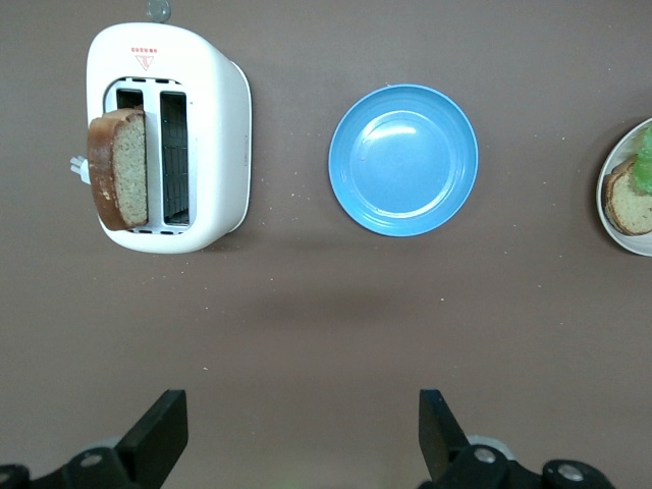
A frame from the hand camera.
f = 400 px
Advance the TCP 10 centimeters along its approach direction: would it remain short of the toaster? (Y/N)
Y
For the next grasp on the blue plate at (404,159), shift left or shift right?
right
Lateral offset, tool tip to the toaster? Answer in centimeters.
left: 11.0
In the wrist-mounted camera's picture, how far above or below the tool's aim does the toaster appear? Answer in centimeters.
up: 15.4
